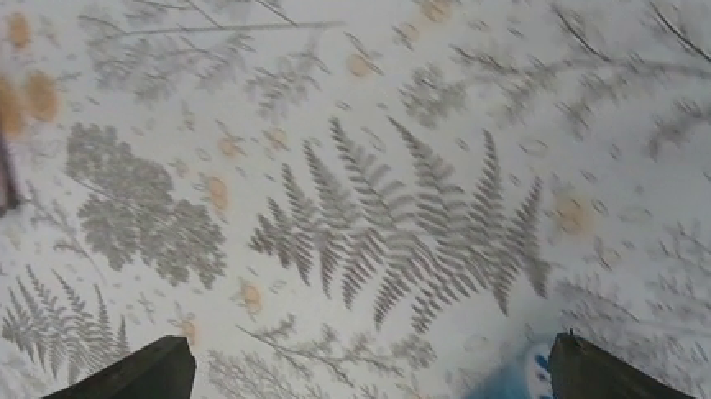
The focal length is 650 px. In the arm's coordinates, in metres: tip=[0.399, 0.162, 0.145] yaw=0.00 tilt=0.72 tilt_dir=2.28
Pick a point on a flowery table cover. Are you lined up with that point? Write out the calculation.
Flowery table cover: at (360, 127)
Spot straight below the gripper: (539, 214)
Gap right in the picture ≈ -0.082 m
Gap up in the picture ≈ 0.028 m
Picture right, in the arm's axes = (cos(yaw), sin(yaw)) = (cos(0.00), sin(0.00)) = (1.000, 0.000)
Picture up, in the arm's axes = (-sin(yaw), cos(yaw)) = (0.000, 1.000)
Move = gap right × picture right + gap up × picture up = -0.082 × (1.000, 0.000) + 0.028 × (0.000, 1.000) = (-0.082, 0.028) m
Goal = tip + move = (0.399, 0.162) + (-0.082, 0.028) = (0.317, 0.190) m
Distance to move = √((-0.082)² + 0.028²) = 0.087 m
Lined up (within 0.02 m)? 0.087 ≥ 0.02, so no
